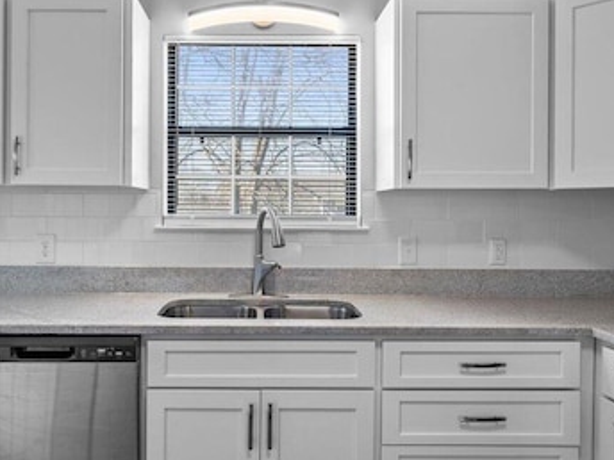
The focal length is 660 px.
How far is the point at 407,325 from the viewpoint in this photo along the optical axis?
7.34 ft

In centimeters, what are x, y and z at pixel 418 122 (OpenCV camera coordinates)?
(43, -42, 261)

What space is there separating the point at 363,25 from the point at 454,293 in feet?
4.09

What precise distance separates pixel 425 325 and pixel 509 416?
409 millimetres

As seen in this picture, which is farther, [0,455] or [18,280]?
[18,280]

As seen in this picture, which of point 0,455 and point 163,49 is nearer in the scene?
point 0,455

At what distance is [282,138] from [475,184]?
87 cm

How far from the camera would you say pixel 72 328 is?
6.99 feet

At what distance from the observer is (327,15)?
2.66 meters

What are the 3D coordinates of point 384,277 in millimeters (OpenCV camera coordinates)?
(336, 206, 2934)

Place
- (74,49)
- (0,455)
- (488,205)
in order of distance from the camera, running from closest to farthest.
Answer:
1. (0,455)
2. (74,49)
3. (488,205)

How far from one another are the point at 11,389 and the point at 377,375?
1.20 m

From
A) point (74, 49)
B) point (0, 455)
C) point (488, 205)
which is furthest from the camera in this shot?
point (488, 205)

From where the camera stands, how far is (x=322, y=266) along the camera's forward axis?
2943 mm

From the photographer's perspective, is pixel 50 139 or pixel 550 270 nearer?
pixel 50 139

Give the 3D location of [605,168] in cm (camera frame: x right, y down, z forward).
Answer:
(109, -23, 249)

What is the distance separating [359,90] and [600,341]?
55.6 inches

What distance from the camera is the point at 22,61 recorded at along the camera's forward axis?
2.49m

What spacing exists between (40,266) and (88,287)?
0.23 meters

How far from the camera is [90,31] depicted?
251 centimetres

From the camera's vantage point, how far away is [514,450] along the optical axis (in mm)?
2256

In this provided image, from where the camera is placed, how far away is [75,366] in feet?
6.98

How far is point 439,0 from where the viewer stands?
2.60m
